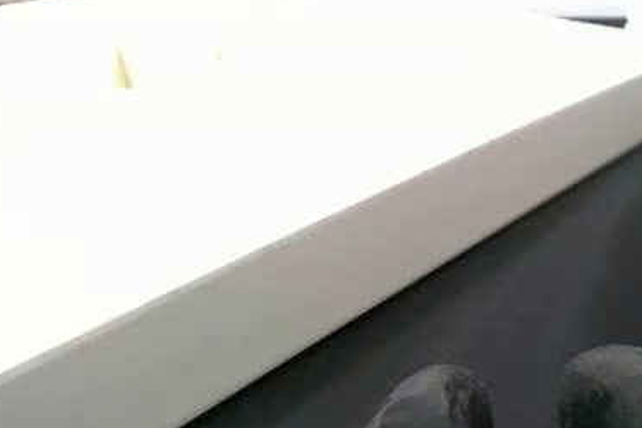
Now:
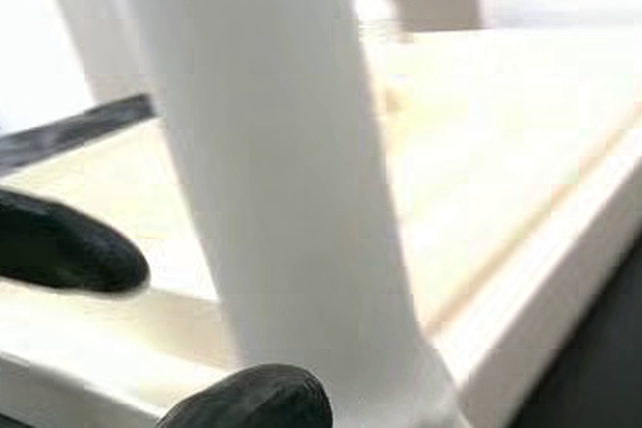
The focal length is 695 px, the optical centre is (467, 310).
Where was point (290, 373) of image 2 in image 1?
on the gripper
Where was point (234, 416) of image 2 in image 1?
on the gripper
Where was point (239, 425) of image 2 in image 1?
on the gripper
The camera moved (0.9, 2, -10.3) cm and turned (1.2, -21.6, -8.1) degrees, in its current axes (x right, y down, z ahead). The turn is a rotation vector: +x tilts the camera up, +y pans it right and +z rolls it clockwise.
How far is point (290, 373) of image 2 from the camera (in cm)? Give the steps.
In image 1: it moves with the camera, so can't triangulate
Estimated depth ≈ 9.2 cm
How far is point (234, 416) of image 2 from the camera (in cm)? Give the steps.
In image 1: it moves with the camera, so can't triangulate
Estimated depth ≈ 7.6 cm
